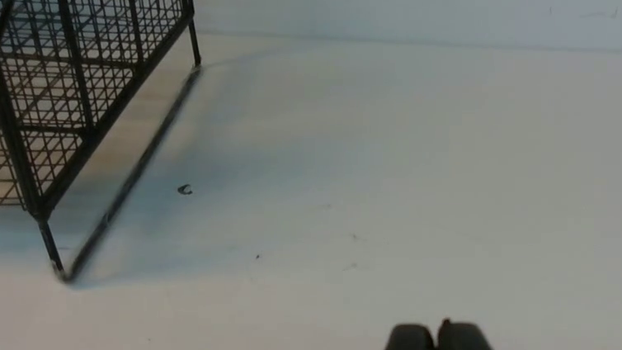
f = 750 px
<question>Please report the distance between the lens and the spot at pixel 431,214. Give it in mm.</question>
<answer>406 millimetres</answer>
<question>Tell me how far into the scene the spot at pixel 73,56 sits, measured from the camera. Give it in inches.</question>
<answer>15.1 inches</answer>
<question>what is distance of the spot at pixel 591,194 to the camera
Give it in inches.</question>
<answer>16.2 inches</answer>
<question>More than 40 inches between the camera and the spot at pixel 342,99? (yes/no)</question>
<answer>no</answer>
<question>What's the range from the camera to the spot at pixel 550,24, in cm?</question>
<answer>55.2 centimetres</answer>
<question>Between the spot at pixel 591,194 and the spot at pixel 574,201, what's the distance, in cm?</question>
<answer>1.4 centimetres</answer>
